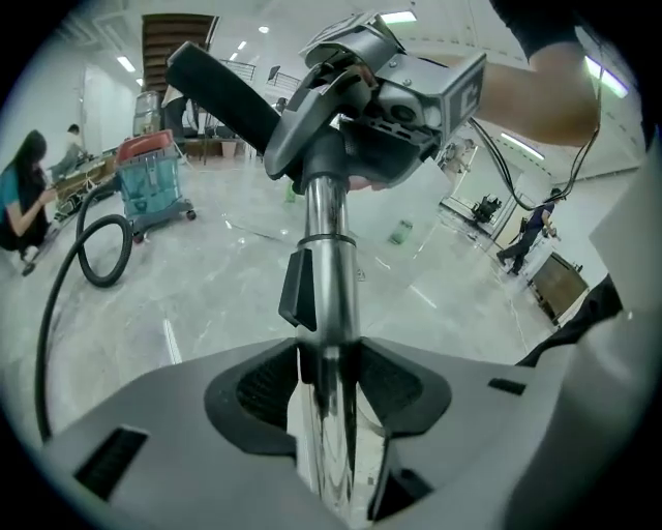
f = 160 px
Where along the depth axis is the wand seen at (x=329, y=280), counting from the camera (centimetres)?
9.8
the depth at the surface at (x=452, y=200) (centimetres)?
392.5
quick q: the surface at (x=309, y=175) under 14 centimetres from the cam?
Yes.
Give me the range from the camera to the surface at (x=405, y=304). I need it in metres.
0.572
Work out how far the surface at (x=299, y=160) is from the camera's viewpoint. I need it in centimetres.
11.7
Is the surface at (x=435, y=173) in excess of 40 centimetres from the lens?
Yes.
